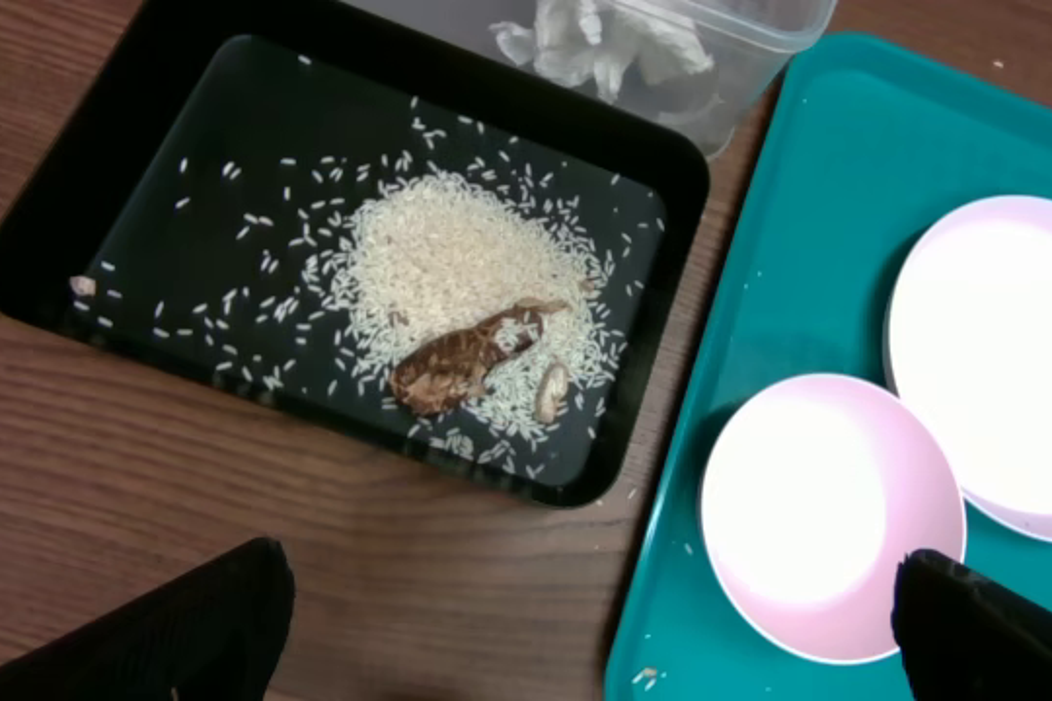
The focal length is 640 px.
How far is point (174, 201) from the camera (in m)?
0.298
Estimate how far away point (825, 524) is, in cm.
30.2
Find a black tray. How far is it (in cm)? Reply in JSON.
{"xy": [211, 96], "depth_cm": 31.2}
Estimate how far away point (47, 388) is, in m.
0.275
